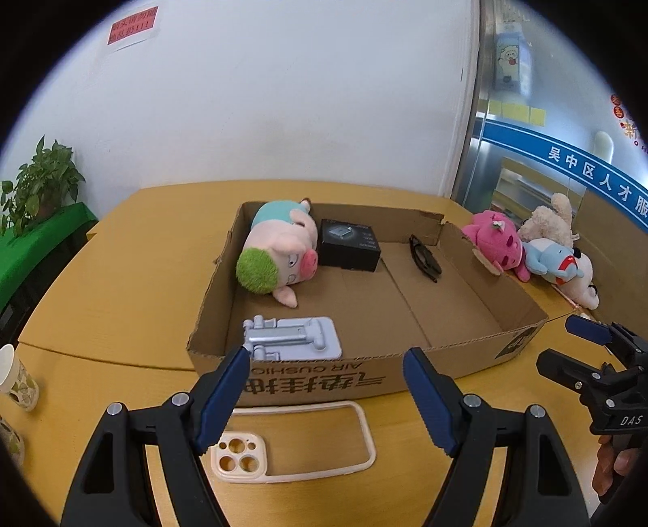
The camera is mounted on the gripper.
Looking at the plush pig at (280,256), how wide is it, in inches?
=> Maybe 3.9 inches.
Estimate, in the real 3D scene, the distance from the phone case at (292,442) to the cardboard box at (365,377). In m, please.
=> ~0.092 meters
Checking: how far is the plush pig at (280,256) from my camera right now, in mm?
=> Estimated at 299 millimeters.
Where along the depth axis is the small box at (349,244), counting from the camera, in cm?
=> Depth: 40.0 centimeters.
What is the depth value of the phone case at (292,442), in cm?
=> About 19.4 centimeters from the camera.
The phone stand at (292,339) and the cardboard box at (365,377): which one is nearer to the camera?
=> The cardboard box is the nearer one.
